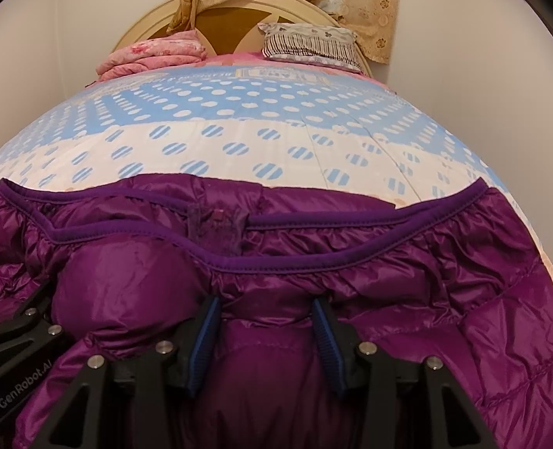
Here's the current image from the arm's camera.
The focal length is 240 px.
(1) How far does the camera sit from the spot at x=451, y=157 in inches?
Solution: 13.7
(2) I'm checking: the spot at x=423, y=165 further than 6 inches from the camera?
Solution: yes
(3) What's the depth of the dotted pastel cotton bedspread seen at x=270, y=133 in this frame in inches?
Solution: 11.7
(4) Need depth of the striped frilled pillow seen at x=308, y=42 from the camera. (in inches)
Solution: 40.8
